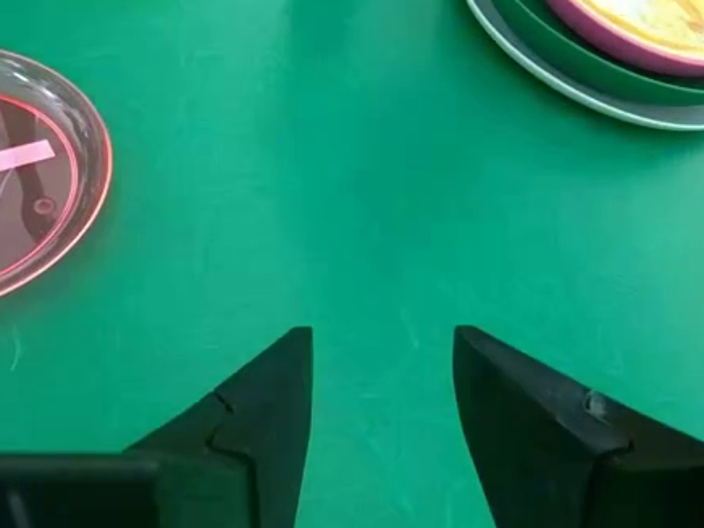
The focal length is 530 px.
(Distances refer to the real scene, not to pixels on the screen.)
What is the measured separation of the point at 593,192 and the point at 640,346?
0.10m

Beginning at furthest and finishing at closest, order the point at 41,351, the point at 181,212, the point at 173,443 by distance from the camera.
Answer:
the point at 181,212
the point at 41,351
the point at 173,443

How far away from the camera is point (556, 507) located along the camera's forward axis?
6.8 centimetres

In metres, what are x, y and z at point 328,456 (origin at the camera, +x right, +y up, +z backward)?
(-0.010, -0.081, -0.222)

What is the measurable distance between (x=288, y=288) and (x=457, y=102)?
181mm

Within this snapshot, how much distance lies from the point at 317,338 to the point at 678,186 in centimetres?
27.0

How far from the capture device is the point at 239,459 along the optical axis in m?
0.06

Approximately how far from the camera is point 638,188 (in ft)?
1.13

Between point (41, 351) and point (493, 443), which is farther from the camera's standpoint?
point (41, 351)

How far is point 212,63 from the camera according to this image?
1.047ft

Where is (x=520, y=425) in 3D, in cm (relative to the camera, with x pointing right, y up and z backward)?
(2.4, -2.3, -7.7)

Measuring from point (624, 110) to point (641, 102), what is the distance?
0.75 inches

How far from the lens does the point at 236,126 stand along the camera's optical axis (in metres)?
0.30

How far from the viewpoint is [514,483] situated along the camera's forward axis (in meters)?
0.08

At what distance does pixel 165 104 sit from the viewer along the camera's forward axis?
29.5 cm

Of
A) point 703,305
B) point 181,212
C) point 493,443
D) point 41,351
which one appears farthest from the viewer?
point 703,305

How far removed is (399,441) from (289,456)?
0.16m

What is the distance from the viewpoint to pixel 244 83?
1.040 ft

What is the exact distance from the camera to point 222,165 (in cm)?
28.2

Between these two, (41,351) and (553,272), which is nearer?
(41,351)

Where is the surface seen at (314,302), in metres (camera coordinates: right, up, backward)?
(-0.019, -0.019, -0.255)

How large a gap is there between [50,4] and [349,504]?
13.25 inches

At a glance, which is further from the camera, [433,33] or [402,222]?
[433,33]
